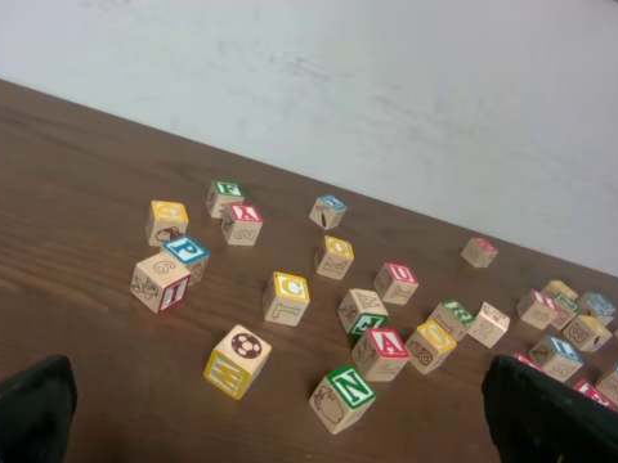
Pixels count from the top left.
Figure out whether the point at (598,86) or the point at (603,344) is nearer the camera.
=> The point at (603,344) is nearer the lens.
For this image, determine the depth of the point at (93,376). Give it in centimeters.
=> Depth: 24.6 centimetres.
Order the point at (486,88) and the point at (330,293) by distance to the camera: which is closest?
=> It's the point at (330,293).
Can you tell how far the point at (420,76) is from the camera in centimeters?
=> Roughly 57.7 centimetres.
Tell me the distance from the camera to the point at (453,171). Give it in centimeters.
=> Its depth is about 66.3 centimetres.
